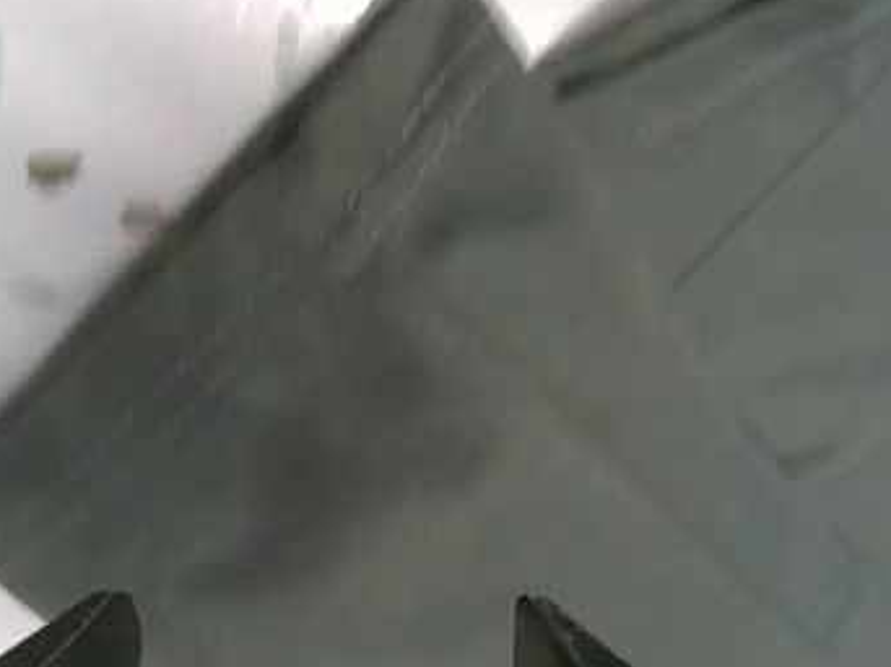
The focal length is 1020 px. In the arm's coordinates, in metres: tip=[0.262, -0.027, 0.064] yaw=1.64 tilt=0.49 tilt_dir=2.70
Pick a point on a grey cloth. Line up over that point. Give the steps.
Grey cloth: at (393, 398)
Going straight down, the gripper lands at: (260, 459)
Error right in the picture ≈ 0.027 m
Error up in the picture ≈ 0.010 m
Picture right, in the arm's axes = (cos(yaw), sin(yaw)) = (cos(1.64), sin(1.64)) = (-0.069, 0.998)
Picture up, in the arm's axes = (-sin(yaw), cos(yaw)) = (-0.998, -0.069)
Move = error right × picture right + error up × picture up = 0.027 × (-0.069, 0.998) + 0.010 × (-0.998, -0.069) = (-0.012, 0.026) m
Goal = tip + move = (0.262, -0.027) + (-0.012, 0.026) = (0.250, -0.001) m
Distance to move = √((-0.012)² + 0.026²) = 0.029 m
Lined up before the move (within 0.02 m)? 0.029 ≥ 0.02, so no
